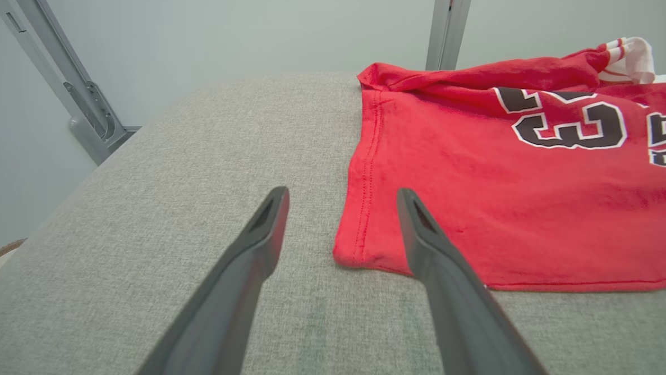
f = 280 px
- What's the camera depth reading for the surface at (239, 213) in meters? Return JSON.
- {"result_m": 0.199}
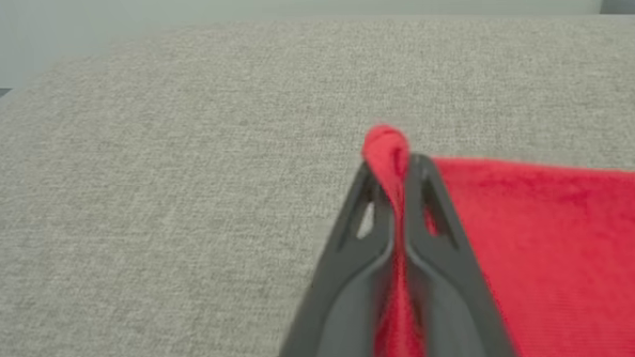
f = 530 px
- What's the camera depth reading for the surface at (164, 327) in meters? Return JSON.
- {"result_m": 0.162}
